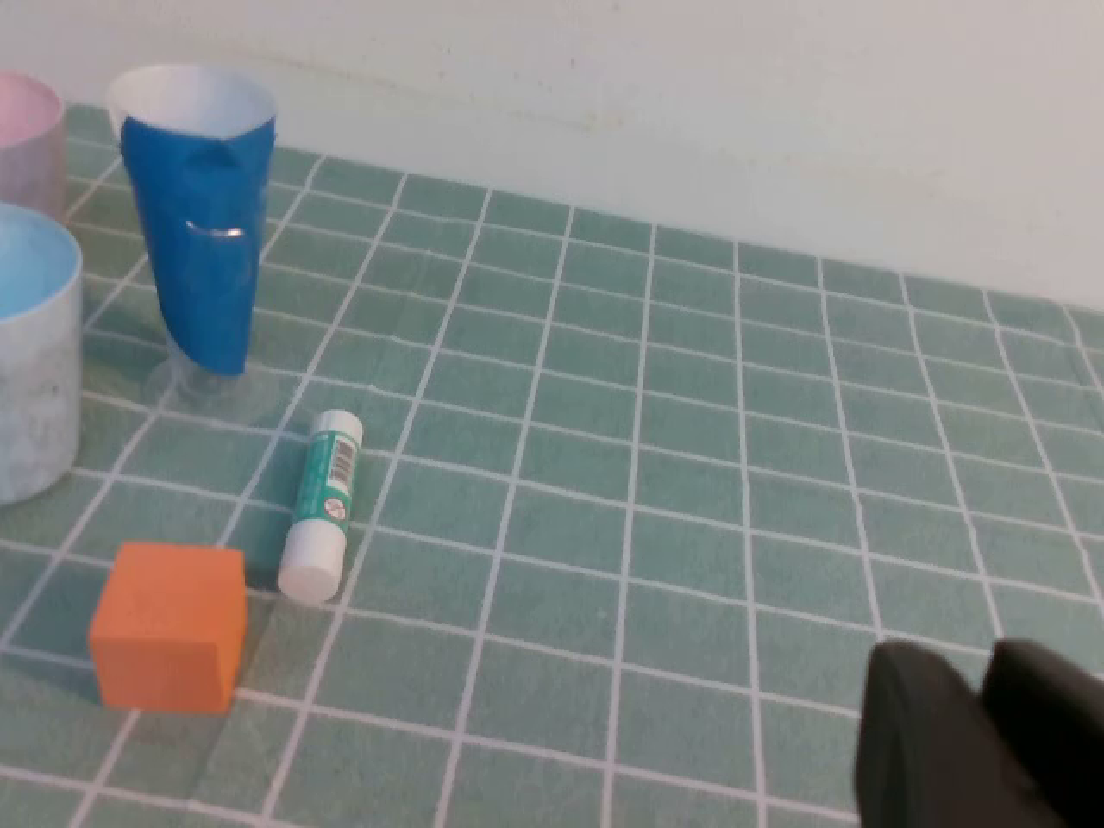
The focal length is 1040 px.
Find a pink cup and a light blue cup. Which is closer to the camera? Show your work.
Pink cup: at (31, 111), depth ≈ 40.6 cm
Light blue cup: at (40, 254), depth ≈ 33.9 cm
Depths: 33.9 < 40.6
Closer: light blue cup
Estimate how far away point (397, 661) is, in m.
0.33
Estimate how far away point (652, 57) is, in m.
0.52
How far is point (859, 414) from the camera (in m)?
0.47
